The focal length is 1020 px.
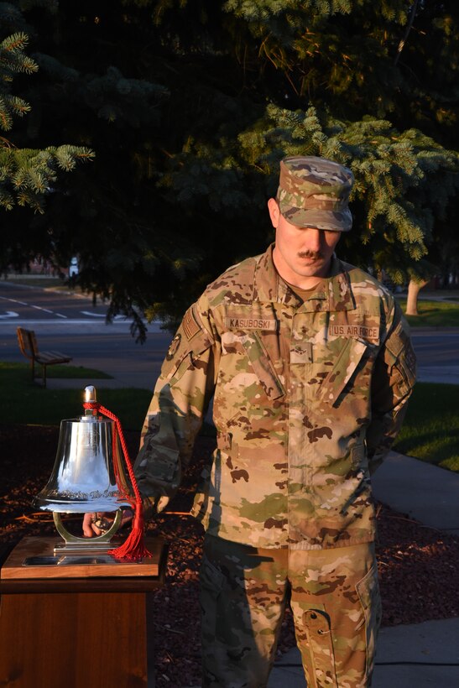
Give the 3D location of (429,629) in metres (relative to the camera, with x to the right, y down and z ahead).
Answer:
(0.92, 1.31, 4.67)

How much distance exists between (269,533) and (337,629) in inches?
12.2

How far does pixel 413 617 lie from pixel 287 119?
8.78ft

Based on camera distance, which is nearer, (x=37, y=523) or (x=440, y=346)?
(x=37, y=523)

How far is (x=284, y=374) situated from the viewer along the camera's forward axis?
2.71 metres

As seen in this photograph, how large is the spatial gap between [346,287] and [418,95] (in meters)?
4.27

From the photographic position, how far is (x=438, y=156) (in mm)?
5457

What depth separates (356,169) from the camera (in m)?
5.31

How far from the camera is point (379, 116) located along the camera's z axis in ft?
19.9

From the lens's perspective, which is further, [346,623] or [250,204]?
[250,204]

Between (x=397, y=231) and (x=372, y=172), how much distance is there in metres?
0.45

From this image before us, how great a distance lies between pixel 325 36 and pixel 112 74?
127cm

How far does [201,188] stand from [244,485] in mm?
3049

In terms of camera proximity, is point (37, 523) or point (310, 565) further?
point (37, 523)

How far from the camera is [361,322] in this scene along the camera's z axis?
2752mm

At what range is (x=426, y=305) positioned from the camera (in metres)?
34.4

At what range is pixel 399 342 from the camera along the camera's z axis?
285 cm

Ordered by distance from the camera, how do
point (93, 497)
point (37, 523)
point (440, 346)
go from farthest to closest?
point (440, 346) → point (37, 523) → point (93, 497)

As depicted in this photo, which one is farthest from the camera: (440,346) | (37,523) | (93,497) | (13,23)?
(440,346)

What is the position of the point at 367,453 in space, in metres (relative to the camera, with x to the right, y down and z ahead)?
(0.41, 0.32, 2.99)

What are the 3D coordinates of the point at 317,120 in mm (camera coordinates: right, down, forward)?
(471, -1195, 5426)

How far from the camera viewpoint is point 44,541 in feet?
8.30

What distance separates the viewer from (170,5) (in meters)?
5.71
